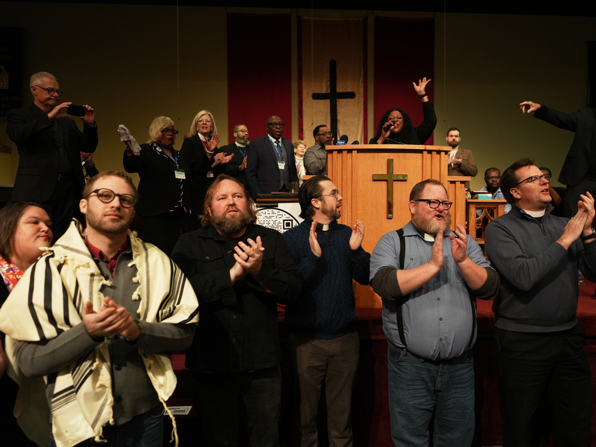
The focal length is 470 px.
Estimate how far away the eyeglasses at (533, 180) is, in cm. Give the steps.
Opposite edges: (517, 183), (551, 178)
Physical span ~ 17.5 cm
Span in pixels = sqrt((551 - 517)**2 + (183 - 178)**2) = 34 px
Distance = focal length * physical span / span in pixels = 470 * 17.5 / 34 = 241.9 cm
